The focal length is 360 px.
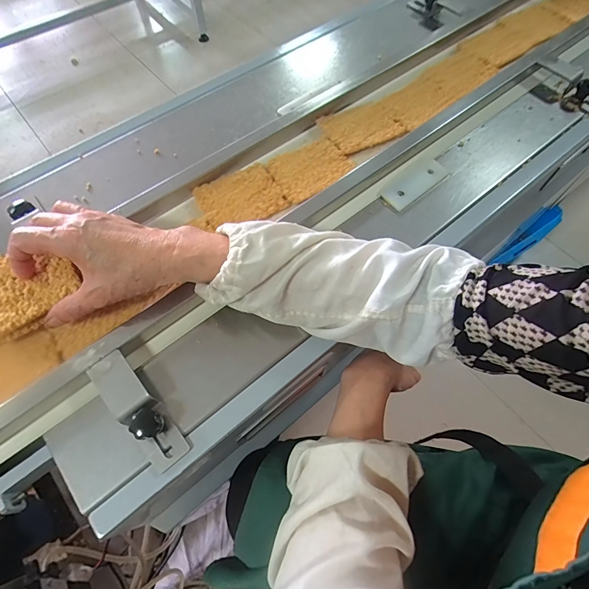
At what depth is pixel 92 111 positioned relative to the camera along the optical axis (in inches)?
60.18

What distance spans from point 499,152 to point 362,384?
324 mm

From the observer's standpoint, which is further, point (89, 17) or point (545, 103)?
point (89, 17)

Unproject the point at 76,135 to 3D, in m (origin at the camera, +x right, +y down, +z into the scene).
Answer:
(-0.887, -0.648, 1.467)

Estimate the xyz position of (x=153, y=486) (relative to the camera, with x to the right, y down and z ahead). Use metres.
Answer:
(-0.111, 0.152, 0.284)

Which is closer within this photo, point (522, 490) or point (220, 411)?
point (220, 411)

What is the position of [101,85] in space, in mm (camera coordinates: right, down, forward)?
(-857, -926, 1601)

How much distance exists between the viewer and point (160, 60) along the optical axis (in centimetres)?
184.2

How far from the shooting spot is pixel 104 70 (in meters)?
1.640

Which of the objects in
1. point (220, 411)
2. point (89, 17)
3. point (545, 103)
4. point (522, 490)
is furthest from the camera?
point (89, 17)

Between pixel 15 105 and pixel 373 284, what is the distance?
1.952 m

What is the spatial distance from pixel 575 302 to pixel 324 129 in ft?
1.081

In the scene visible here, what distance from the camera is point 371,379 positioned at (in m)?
0.342

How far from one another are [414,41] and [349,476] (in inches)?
23.46

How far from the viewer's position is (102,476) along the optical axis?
0.285 m

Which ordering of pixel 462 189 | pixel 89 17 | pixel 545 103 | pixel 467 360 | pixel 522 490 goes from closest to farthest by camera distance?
pixel 467 360 < pixel 522 490 < pixel 462 189 < pixel 545 103 < pixel 89 17

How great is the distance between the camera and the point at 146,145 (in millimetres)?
441

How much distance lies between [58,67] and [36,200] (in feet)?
5.792

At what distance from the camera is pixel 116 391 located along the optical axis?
292 millimetres

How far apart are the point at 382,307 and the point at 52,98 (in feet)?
6.273

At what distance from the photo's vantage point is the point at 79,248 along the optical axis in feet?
0.928

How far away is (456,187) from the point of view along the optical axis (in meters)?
0.414

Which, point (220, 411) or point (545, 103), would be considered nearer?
point (220, 411)
